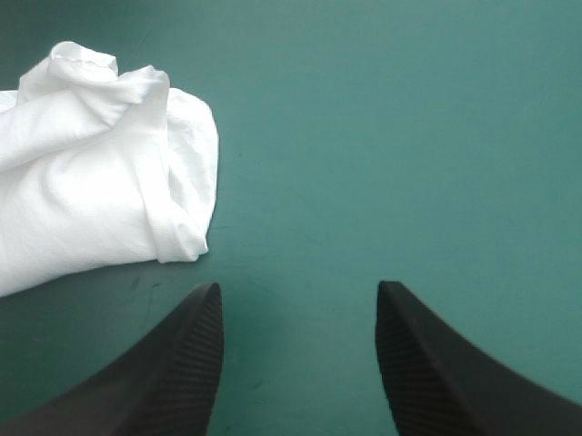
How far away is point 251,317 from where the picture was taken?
0.306 meters

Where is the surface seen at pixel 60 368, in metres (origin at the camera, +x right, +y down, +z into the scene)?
(-0.142, 0.106, 0.280)

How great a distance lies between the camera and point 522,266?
34.4 centimetres

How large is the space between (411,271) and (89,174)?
0.229 m

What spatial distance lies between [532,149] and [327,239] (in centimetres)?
18.7

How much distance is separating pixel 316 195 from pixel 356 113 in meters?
0.075

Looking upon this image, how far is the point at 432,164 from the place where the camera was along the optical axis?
350mm

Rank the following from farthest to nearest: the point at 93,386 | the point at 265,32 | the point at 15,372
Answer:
the point at 265,32
the point at 15,372
the point at 93,386

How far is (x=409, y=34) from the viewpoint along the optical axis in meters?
0.375

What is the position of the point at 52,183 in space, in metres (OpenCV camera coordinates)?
(-0.139, -0.008, 0.265)

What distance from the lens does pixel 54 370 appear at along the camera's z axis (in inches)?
11.00

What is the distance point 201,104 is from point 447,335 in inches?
10.63

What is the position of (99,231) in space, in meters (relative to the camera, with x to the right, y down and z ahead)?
(-0.115, 0.021, 0.272)

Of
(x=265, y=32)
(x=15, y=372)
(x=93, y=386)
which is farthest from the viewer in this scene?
(x=265, y=32)

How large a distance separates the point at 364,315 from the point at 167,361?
25.5 centimetres

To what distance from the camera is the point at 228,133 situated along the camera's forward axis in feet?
1.093

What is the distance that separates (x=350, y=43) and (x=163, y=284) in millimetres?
237

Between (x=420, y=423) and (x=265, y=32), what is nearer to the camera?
(x=420, y=423)

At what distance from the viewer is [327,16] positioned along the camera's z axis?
370mm

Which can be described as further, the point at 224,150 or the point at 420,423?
the point at 224,150

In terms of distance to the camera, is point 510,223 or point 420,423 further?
point 510,223

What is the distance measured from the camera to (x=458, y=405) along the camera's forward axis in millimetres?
67

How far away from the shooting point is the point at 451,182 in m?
0.349
